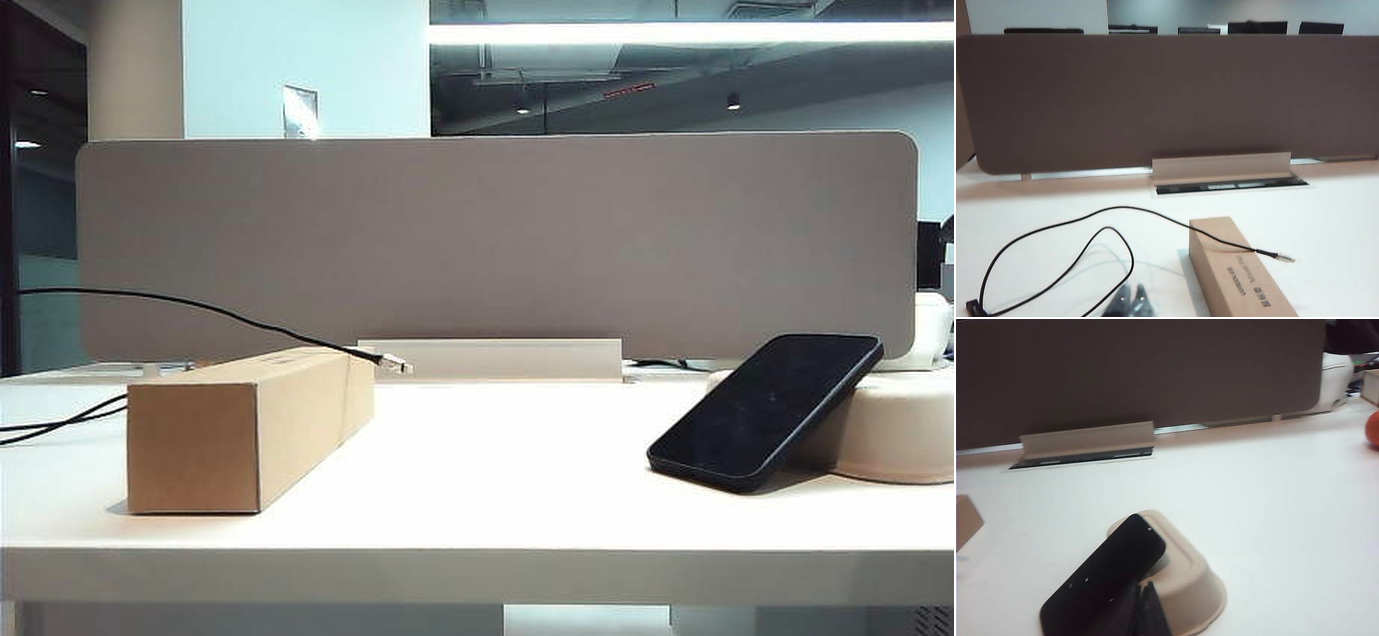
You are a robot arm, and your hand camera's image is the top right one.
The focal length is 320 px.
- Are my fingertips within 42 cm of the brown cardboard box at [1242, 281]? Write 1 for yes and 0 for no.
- 1
